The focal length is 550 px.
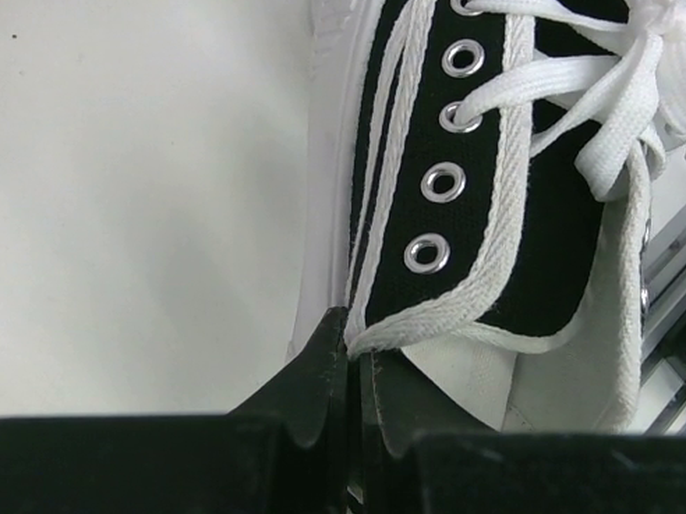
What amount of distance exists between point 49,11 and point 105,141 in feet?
0.286

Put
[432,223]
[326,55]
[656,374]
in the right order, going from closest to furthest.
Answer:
[432,223] → [326,55] → [656,374]

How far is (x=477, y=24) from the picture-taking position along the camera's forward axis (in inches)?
4.74

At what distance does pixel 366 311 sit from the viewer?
11.1cm

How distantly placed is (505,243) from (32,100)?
0.963 ft

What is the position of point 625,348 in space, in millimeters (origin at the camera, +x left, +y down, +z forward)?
(-65, 21, 124)

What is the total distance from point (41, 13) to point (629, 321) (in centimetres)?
34.3

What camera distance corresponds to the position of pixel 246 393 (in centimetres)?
28.8

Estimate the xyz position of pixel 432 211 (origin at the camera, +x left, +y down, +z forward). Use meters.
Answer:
(-0.018, -0.009, 0.111)

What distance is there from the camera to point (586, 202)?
127 mm

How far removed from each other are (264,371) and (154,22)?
0.218m

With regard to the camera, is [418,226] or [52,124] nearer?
[418,226]

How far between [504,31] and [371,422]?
0.090 m

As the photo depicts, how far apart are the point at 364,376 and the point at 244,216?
0.228m

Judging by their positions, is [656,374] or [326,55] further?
[656,374]

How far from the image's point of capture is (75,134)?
0.301m

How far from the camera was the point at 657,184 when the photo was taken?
392 mm

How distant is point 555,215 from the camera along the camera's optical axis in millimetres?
125

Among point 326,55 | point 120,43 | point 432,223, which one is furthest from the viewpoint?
point 120,43

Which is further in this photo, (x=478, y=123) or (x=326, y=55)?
(x=326, y=55)

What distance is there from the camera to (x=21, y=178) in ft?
0.944

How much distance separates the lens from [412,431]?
0.071 m

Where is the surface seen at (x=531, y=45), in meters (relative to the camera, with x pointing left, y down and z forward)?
(-0.041, -0.046, 0.116)
